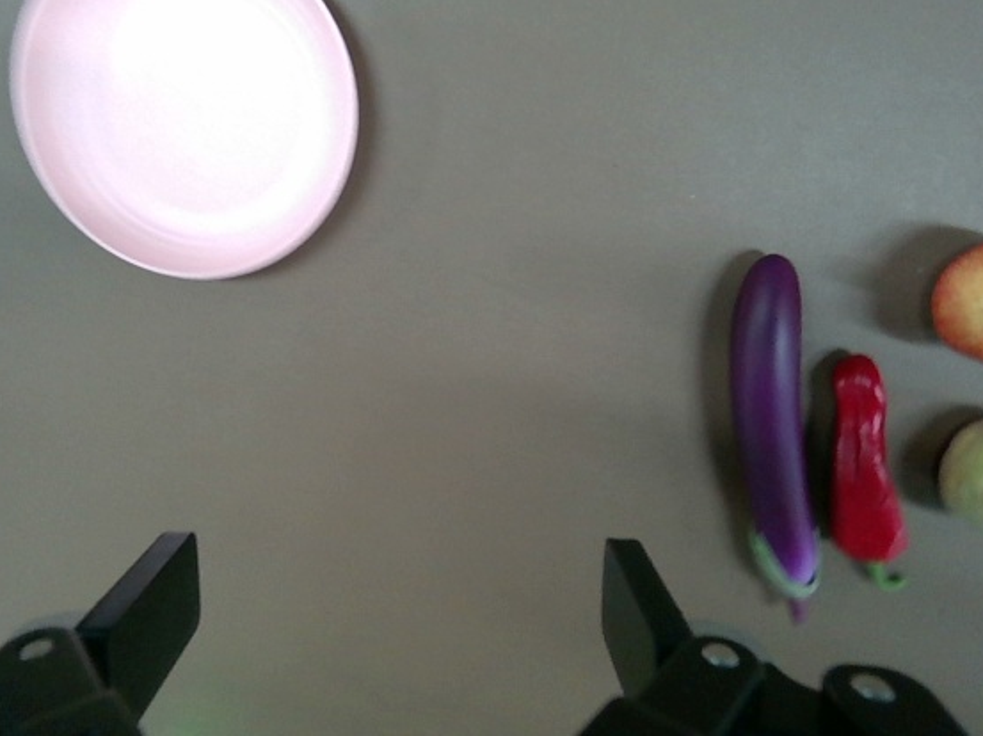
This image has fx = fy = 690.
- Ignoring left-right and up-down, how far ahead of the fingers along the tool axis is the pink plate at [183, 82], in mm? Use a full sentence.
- To be level with the pink plate at [183, 82], the gripper must still advance 256 millimetres.
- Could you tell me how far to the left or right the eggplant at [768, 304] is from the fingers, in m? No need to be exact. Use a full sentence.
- Measured sideways from the fingers, the position of the eggplant at [768, 304] is 0.20 metres right.
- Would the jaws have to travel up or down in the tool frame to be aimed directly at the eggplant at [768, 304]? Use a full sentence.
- To aim directly at the eggplant at [768, 304], the end effector must shift, in its own frame, up.
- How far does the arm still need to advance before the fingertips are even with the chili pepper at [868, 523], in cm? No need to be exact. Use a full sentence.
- The gripper's remaining advance to be level with the chili pepper at [868, 523] is 26 centimetres.
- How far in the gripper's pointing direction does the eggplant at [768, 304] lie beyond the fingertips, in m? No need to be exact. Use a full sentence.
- The forward offset of the eggplant at [768, 304] from the gripper's fingertips along the approach axis is 0.23 metres.
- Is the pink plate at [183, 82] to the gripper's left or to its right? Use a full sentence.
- Horizontally, the pink plate at [183, 82] is offset from the gripper to the left.
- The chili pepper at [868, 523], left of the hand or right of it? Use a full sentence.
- The chili pepper at [868, 523] lies to the gripper's right.
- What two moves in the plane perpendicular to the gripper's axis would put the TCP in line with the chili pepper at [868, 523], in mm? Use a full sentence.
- To line the gripper up with the chili pepper at [868, 523] in its own frame, it should move 279 millimetres right and 92 millimetres down.
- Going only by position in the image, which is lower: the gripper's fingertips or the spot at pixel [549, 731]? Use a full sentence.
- The spot at pixel [549, 731] is lower in the image.
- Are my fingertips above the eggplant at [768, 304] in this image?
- No.
